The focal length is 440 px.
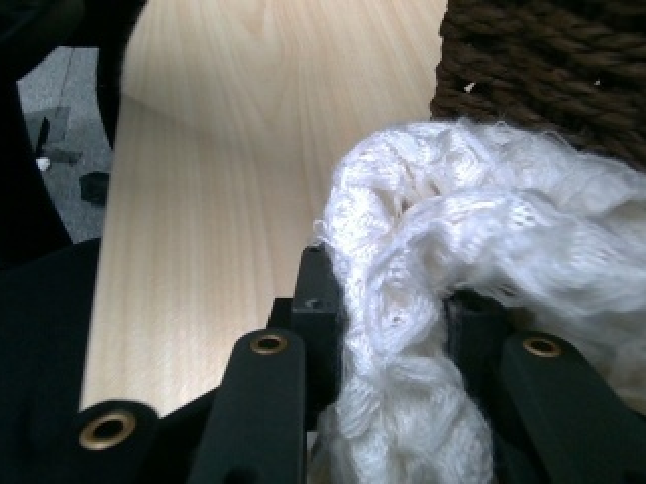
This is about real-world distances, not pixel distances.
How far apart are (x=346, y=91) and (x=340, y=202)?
5.15 inches

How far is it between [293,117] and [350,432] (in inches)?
5.91

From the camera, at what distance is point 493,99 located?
80mm

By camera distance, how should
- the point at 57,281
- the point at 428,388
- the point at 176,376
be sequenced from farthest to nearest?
the point at 57,281
the point at 176,376
the point at 428,388

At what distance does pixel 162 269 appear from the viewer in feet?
0.508

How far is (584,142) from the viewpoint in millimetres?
69

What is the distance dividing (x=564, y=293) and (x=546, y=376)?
0.013 m

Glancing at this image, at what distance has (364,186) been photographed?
0.284ft

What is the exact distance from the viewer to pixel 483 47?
0.092m

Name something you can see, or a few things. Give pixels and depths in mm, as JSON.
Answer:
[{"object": "white knitted cloth", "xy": [533, 251], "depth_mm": 68}]

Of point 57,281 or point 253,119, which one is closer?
point 253,119

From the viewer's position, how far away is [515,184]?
3.04 inches

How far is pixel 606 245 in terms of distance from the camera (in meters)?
0.065

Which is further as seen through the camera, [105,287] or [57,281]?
[57,281]

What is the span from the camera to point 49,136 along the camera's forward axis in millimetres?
1111

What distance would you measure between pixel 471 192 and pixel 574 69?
0.099 feet

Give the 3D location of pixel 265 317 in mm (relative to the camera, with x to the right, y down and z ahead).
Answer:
(-18, 24, 142)

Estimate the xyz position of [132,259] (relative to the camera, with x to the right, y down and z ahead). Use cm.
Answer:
(-6.7, 0.6, 15.7)
